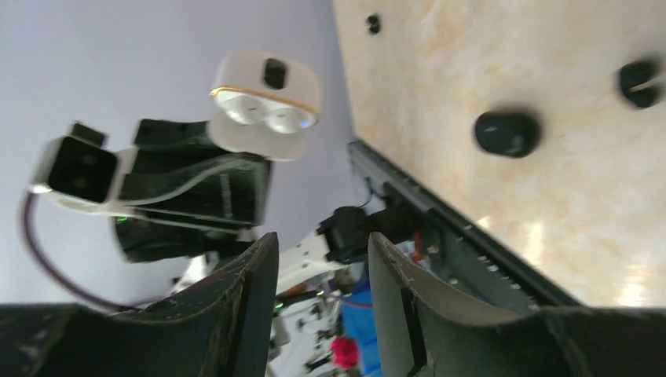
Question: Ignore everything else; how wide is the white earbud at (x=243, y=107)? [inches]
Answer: Roughly 0.6 in.

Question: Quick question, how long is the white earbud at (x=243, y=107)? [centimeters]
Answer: Roughly 2.2 cm.

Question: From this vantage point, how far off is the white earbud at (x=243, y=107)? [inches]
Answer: Roughly 6.5 in.

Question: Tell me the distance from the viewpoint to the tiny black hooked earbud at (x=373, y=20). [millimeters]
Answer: Roughly 482 mm.

